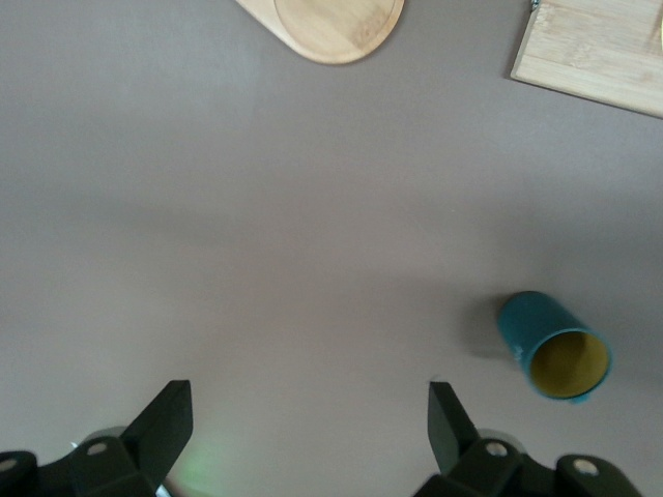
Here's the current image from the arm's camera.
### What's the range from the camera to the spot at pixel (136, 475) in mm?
88 mm

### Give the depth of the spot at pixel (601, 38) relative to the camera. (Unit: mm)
376 mm

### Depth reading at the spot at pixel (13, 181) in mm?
470 mm

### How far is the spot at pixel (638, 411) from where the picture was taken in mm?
514 mm

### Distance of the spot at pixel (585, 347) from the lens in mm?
420 mm

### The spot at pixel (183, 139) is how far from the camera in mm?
444 mm

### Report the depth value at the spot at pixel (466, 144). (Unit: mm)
428 mm

